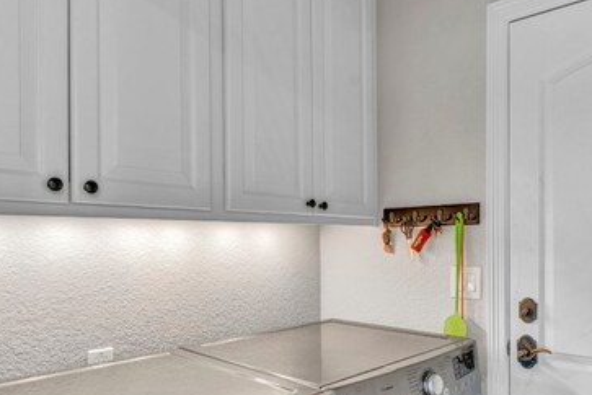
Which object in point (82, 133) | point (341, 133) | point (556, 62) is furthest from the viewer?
point (341, 133)

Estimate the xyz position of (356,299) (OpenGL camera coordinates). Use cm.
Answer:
(26, -43, -200)

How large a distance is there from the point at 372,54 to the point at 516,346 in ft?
4.07

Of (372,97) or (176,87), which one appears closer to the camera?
(176,87)

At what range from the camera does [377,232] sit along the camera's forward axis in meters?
1.96

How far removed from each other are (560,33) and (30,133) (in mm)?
1485

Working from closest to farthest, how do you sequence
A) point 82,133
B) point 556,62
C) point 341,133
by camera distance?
point 82,133
point 556,62
point 341,133

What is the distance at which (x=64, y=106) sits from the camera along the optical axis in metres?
1.19

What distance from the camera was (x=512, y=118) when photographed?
1.57 meters

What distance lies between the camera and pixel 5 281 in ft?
4.50

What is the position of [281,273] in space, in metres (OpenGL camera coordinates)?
(-0.05, -0.32, -2.01)

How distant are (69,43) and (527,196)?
1.34m

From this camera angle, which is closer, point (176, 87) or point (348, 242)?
point (176, 87)

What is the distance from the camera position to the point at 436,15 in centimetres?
183

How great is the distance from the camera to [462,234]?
1.66m

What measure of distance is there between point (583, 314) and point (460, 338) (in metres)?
0.42

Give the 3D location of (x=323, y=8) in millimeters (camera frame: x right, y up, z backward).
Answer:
(109, 659, -1788)

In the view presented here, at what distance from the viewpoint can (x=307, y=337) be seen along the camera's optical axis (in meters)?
1.81

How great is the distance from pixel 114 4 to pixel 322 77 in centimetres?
71

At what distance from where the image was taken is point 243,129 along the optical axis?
151 centimetres

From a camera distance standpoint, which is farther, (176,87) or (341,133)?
(341,133)

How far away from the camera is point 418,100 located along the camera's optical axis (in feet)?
6.06

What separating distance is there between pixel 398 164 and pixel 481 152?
344 millimetres
